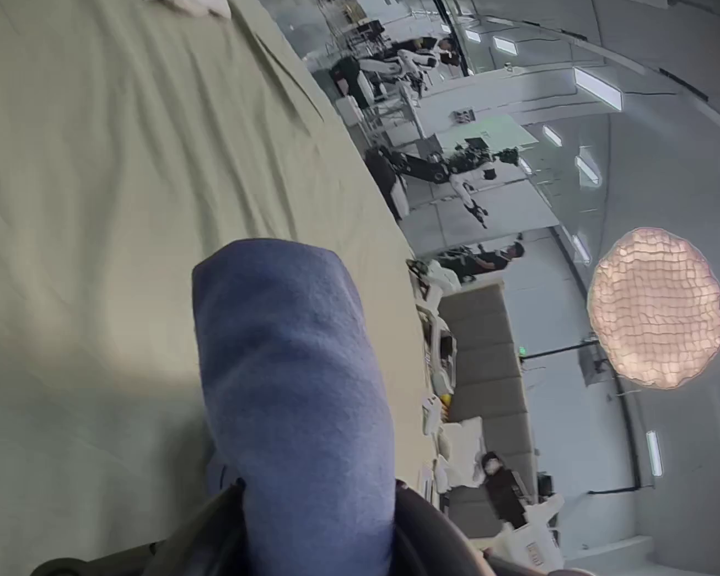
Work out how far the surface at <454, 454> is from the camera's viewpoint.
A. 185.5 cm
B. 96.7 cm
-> B
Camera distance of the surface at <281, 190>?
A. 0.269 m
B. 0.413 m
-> B
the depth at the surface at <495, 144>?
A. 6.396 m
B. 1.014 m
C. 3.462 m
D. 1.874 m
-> C
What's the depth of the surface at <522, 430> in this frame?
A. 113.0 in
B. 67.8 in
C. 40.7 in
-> C
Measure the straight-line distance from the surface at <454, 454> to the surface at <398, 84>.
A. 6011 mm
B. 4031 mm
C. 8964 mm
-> B
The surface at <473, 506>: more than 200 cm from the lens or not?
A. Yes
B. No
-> B
